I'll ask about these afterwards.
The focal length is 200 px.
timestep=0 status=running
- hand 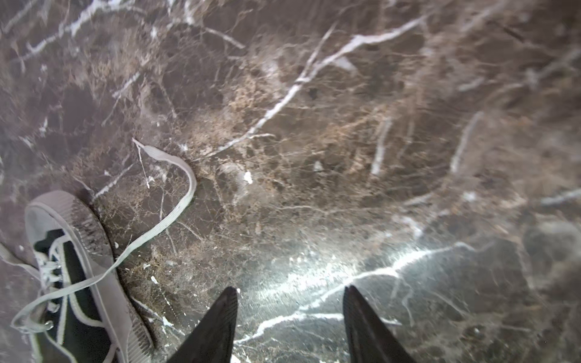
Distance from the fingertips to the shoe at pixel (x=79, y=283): 27.9 cm.
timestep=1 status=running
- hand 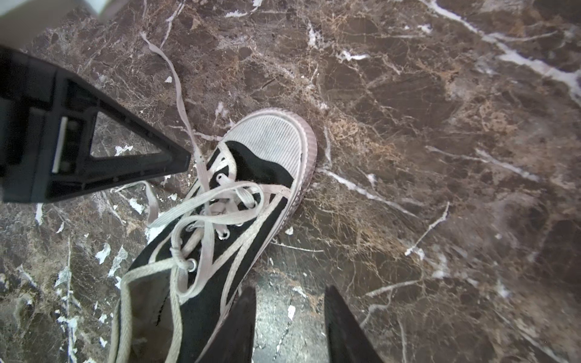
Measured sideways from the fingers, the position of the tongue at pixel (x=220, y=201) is 5.5 cm to the left.
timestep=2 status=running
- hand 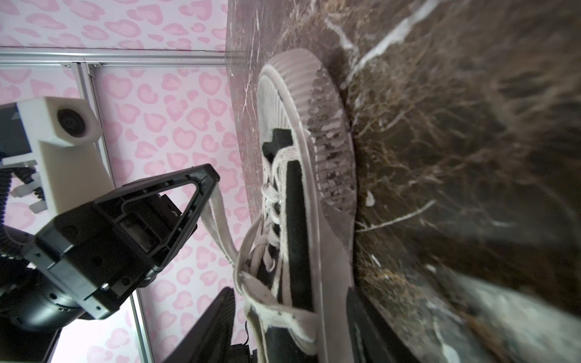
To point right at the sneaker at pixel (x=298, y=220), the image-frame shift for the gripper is up.
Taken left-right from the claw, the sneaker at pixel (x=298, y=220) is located 0.6 cm to the right.
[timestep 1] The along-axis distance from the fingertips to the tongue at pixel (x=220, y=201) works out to 8.1 cm.
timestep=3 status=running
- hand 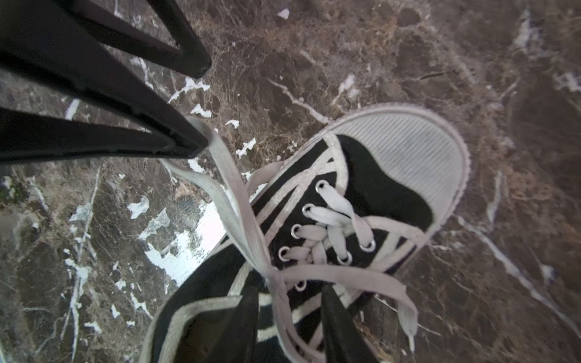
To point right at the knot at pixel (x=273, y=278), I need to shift 0.7 cm to the left and 0.3 cm up.
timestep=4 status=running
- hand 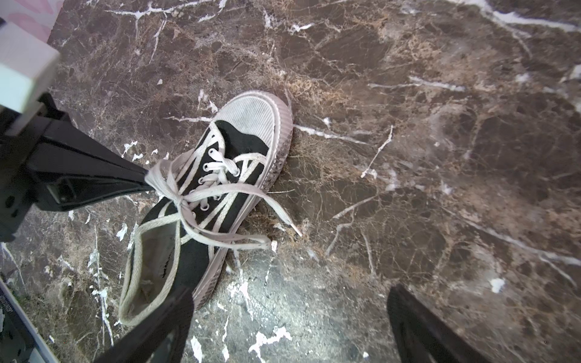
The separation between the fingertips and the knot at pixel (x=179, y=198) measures 13.8 cm.
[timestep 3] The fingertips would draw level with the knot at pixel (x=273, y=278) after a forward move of 0.8 cm.
